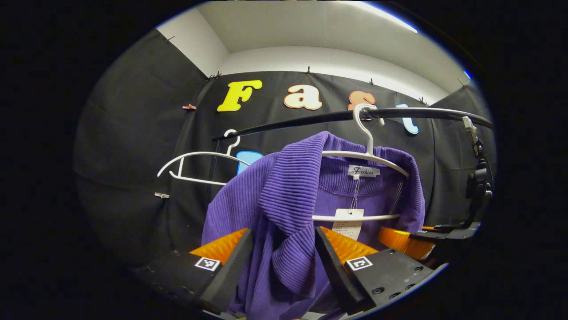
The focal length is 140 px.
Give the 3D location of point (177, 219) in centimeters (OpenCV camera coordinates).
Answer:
(-75.1, 46.6, 71.1)

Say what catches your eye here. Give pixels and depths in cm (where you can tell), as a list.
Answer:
- white hanger [367, 153]
- black rail [289, 125]: 27.3 cm

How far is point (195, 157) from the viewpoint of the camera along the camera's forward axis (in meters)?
0.795

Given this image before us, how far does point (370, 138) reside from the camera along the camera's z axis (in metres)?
0.166

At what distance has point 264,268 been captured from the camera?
107mm

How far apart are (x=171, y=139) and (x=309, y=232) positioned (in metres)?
1.044

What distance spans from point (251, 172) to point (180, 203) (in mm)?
939

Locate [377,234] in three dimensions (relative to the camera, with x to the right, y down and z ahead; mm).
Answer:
(139, 123, 149)

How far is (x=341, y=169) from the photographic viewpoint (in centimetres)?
16.4

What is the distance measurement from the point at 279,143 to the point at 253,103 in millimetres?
361

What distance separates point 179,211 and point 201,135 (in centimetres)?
61.7

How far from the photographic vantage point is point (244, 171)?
15.8 centimetres

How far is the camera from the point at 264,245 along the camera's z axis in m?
0.122

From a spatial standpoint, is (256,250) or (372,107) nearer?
(256,250)

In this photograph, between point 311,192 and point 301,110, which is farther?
point 301,110

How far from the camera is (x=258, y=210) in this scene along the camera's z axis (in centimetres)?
14.3

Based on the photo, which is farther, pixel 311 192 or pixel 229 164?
pixel 229 164

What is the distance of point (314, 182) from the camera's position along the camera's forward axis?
0.127 metres
